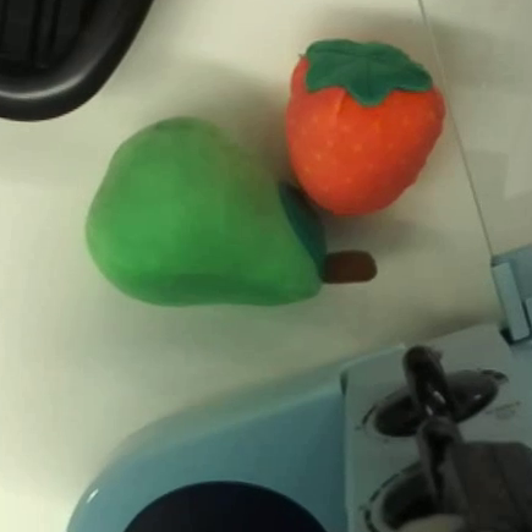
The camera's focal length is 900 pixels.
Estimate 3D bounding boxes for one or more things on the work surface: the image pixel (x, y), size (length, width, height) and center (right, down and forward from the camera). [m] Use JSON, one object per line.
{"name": "green toy pear", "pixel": [180, 214], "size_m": [0.075, 0.053, 0.063], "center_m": [-0.016, -0.013, 0.312]}

